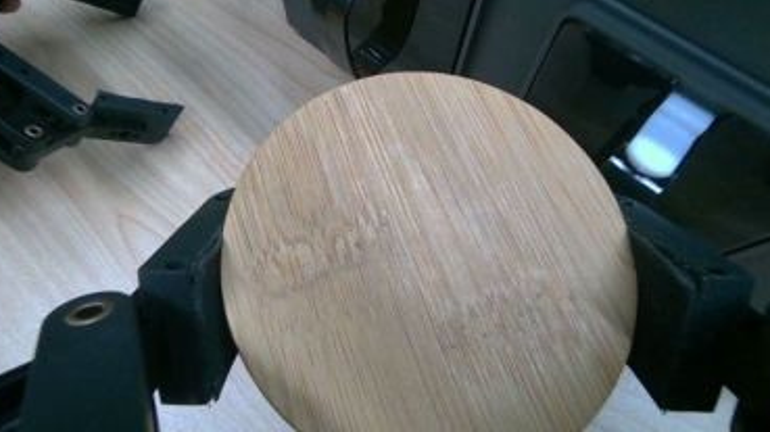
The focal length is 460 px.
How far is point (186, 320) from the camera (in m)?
0.07
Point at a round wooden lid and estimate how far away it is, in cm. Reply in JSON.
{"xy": [428, 280], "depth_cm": 7.1}
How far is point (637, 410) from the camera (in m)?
0.20
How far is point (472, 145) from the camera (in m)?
0.08
